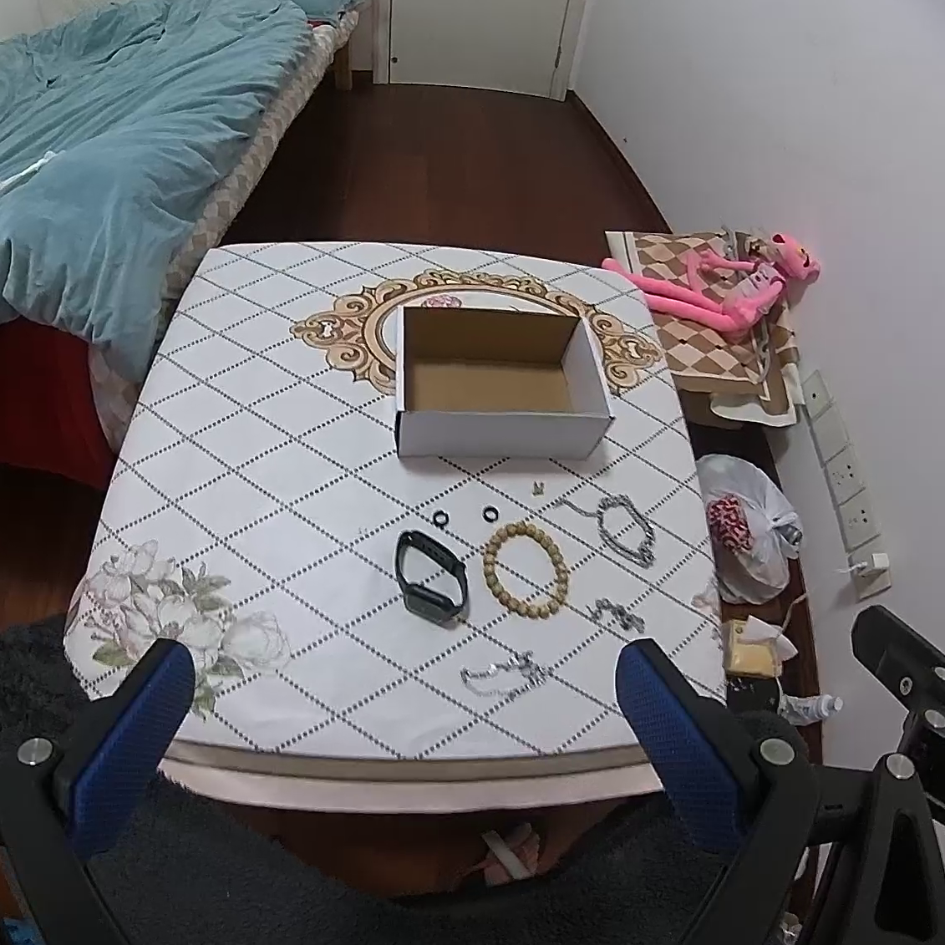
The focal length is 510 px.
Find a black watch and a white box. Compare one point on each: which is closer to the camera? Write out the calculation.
Black watch: pixel (423, 602), depth ≈ 38.5 cm
White box: pixel (488, 383), depth ≈ 45.1 cm
Compare the depths: 38.5 < 45.1
Answer: black watch
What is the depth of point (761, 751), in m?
0.065
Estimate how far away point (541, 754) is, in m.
0.329
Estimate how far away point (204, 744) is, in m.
0.365
